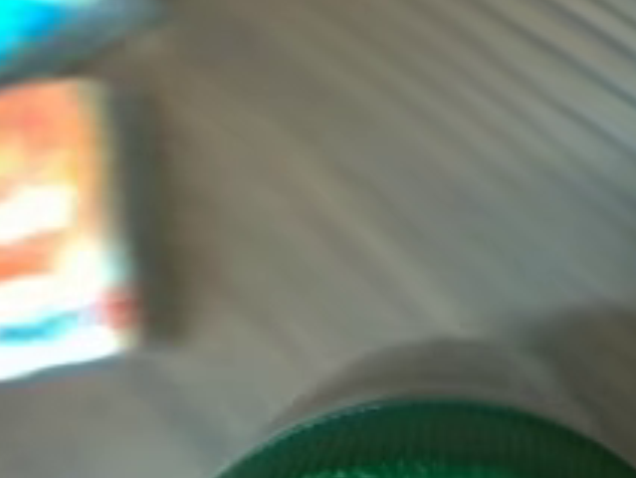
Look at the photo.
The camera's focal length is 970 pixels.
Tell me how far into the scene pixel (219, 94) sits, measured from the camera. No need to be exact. ~27 cm.
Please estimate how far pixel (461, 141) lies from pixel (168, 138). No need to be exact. ~8 cm.
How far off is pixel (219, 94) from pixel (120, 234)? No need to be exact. ~5 cm.
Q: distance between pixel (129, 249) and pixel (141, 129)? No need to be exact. ~3 cm.
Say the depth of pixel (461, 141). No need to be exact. ~24 cm.
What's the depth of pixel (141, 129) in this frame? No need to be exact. ~28 cm.
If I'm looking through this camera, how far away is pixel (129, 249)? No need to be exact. ~28 cm.
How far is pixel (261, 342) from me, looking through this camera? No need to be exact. ~27 cm.
